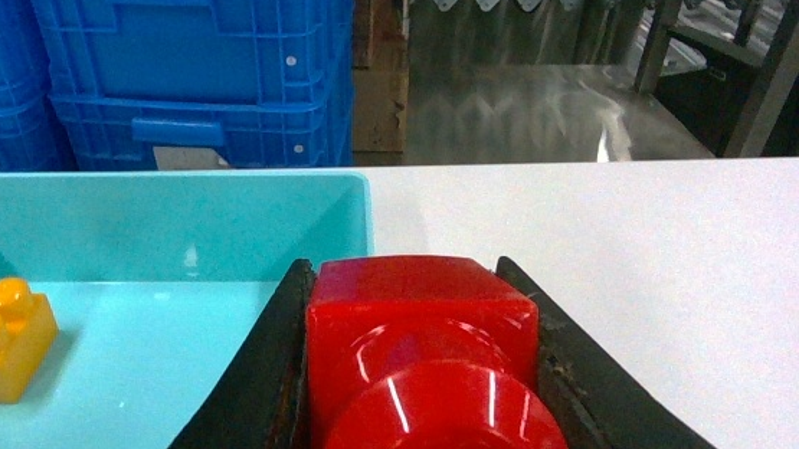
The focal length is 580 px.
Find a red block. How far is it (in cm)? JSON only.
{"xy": [422, 341], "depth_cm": 7.5}
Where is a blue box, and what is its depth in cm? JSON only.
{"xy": [141, 28], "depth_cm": 60.0}
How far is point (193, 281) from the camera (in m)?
0.46
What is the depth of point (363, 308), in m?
0.08
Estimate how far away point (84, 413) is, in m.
0.36
